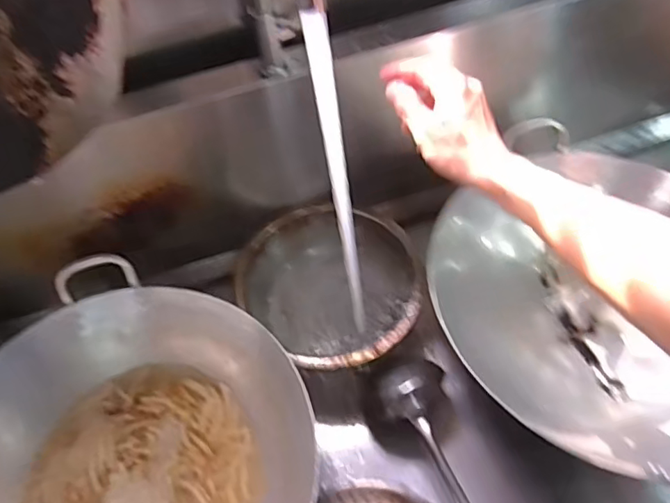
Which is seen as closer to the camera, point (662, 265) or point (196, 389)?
point (662, 265)

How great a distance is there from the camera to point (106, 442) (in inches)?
30.84

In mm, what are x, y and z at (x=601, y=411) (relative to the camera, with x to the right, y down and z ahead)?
(373, 224, 775)

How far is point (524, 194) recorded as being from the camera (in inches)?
18.97

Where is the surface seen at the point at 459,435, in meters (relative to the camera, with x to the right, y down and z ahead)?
(0.189, 0.278, 0.838)

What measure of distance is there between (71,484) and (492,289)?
2.127ft

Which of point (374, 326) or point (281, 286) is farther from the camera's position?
point (281, 286)

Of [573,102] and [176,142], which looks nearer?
[176,142]

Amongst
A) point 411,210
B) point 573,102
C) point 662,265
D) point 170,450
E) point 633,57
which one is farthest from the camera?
point 573,102

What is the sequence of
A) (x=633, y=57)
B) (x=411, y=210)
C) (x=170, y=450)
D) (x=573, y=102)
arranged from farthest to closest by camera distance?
(x=573, y=102) > (x=633, y=57) > (x=411, y=210) > (x=170, y=450)

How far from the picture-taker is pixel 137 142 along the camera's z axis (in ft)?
3.52

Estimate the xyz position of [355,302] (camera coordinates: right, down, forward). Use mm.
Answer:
(27, 67, 729)

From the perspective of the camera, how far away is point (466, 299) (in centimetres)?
77.1

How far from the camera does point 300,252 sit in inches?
35.73

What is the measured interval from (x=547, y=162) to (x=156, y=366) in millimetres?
700

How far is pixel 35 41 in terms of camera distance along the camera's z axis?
429 mm

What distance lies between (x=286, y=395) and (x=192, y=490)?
0.18 m

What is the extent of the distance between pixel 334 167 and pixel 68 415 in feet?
1.83

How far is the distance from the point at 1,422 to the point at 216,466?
0.975 ft

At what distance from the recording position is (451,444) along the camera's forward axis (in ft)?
2.75

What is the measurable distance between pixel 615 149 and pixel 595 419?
0.58 meters

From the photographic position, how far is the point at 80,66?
0.48 metres

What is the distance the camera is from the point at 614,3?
1.34 m
